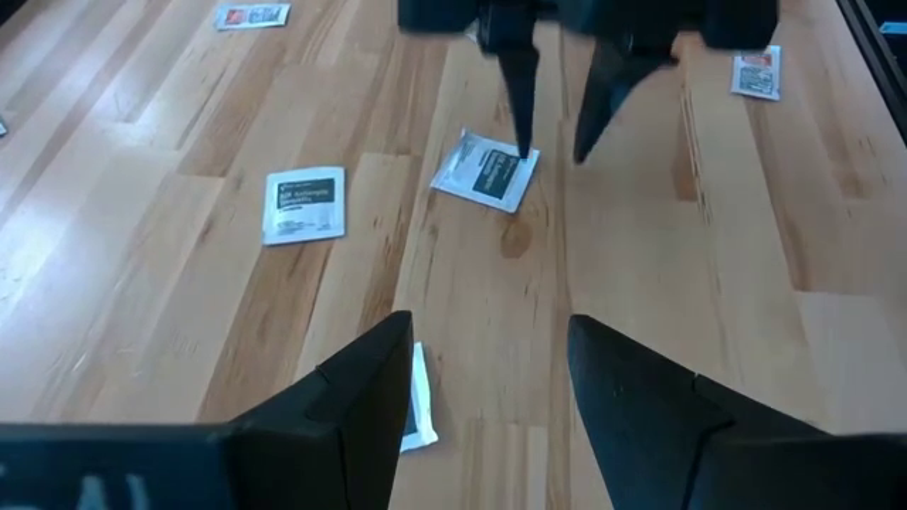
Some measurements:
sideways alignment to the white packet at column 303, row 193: 11.1 centimetres to the left
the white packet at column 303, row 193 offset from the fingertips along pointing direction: 20.1 centimetres
